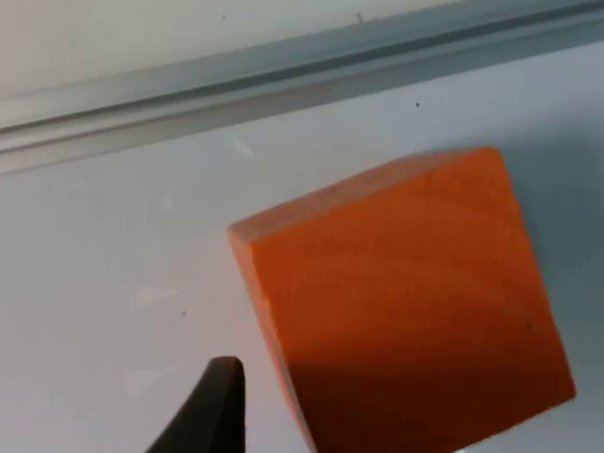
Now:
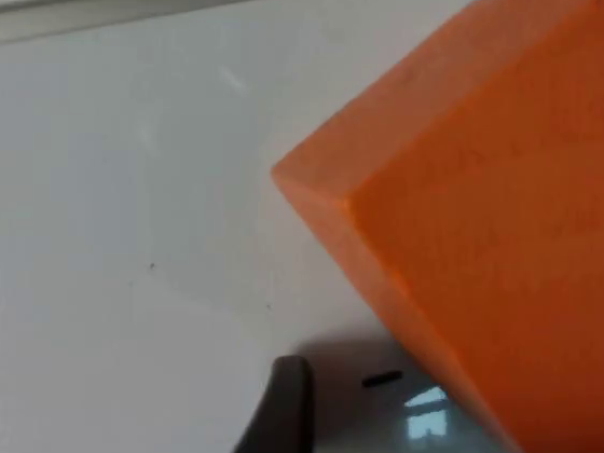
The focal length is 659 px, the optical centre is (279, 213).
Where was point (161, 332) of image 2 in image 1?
[187, 363]
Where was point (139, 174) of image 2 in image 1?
[170, 246]
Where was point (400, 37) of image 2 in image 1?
[355, 143]
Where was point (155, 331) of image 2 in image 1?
[183, 362]
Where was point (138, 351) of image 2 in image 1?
[170, 377]
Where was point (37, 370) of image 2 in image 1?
[97, 393]
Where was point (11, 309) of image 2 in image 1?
[79, 347]
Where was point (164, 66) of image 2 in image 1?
[187, 170]
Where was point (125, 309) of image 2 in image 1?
[161, 345]
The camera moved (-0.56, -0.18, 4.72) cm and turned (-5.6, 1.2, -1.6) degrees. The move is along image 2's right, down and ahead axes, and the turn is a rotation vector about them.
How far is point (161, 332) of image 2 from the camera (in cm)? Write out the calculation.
Same point in image 1: (187, 363)
Lens distortion: small
Corrected for the turn = (187, 363) rotated by (5.6, -1.2, 1.6) degrees = (171, 294)
Disparity in y = 294 − 332 = -38 px
Pixels from centre = 294 − 213 = 81 px
Depth = (focal length × move down − pixels from centre × move ahead) / disparity = (659 × (-0.18) − 81 × 4.72) / (-38) = (-118.62 − 382.32) / (-38) = -500.94 / (-38) = 13.2 cm
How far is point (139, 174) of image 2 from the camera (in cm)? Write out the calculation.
Same point in image 1: (170, 246)
Lens distortion: small
Corrected for the turn = (170, 246) rotated by (5.6, -1.2, 1.6) degrees = (156, 178)
Disparity in x = 156 − 139 = 17 px
Pixels from centre = 156 − 279 = -123 px
Depth = (focal length × move right − pixels from centre × move ahead) / disparity = (659 × (-0.56) − (-123) × 4.72) / 17 = (-369.04 − (-580.56)) / 17 = 211.52 / 17 = 12.4 cm
